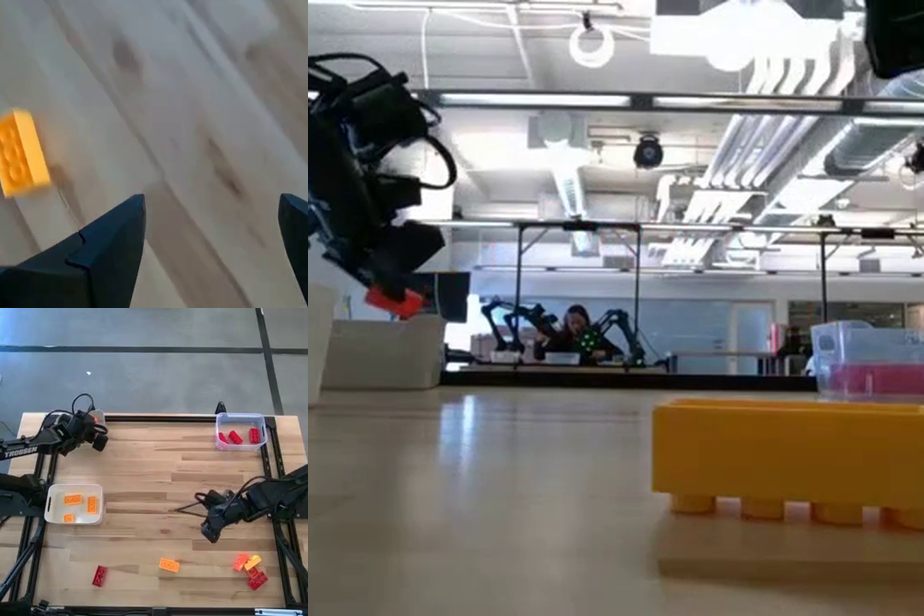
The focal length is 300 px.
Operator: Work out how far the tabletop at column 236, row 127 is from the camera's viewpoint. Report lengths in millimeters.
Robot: 211 millimeters
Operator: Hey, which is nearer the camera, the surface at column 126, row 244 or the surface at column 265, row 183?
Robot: The surface at column 126, row 244
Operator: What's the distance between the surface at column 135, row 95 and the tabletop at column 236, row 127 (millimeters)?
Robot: 84 millimeters
